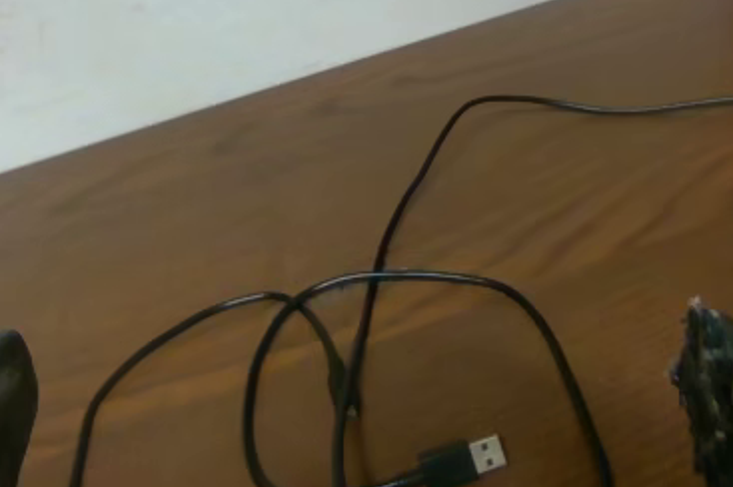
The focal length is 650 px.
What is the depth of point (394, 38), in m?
0.623
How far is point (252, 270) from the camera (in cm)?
39.6
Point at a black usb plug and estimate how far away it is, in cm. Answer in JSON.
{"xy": [456, 464], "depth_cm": 25.5}
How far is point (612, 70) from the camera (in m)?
0.509
